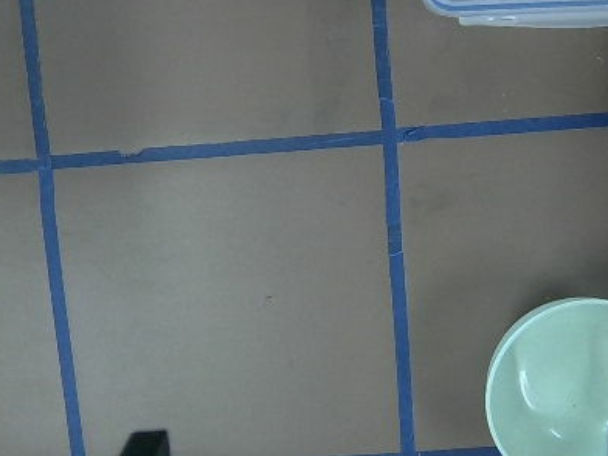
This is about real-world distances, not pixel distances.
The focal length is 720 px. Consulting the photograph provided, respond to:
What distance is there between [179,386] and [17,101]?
23.5 cm

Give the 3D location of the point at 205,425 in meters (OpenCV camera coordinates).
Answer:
(-0.073, 0.146, 0.548)

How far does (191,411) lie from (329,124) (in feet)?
0.772

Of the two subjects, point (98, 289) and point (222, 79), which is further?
point (98, 289)

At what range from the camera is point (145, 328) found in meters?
0.536

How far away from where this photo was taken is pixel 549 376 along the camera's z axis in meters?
0.523

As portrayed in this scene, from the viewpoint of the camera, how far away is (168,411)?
1.797ft

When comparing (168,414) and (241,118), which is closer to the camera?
(241,118)

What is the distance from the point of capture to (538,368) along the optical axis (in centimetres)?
52.2

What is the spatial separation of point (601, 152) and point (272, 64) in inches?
9.36

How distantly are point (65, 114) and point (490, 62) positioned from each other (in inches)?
11.76

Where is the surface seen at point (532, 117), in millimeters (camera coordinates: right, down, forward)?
(159, -77, 493)

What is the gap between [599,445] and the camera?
0.514 m

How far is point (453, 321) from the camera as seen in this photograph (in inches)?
20.63

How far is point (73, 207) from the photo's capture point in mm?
522

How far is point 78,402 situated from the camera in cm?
55.0

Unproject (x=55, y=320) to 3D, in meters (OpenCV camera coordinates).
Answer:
(-0.181, 0.067, 0.539)

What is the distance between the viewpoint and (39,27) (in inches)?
19.69

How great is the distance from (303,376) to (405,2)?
0.909 ft

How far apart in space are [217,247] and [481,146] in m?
0.200

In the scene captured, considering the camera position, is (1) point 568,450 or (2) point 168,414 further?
(2) point 168,414
